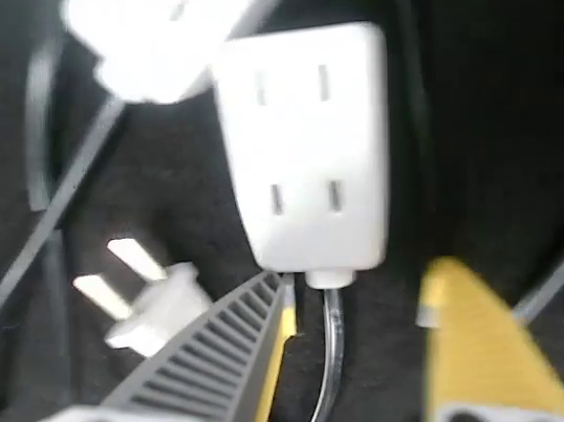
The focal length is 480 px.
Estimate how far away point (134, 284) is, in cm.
13.6
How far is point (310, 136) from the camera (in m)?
0.101
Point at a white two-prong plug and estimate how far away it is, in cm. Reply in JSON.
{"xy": [171, 300], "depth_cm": 12.6}
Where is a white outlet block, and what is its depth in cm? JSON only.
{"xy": [301, 94], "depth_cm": 9.8}
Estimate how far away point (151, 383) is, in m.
0.086
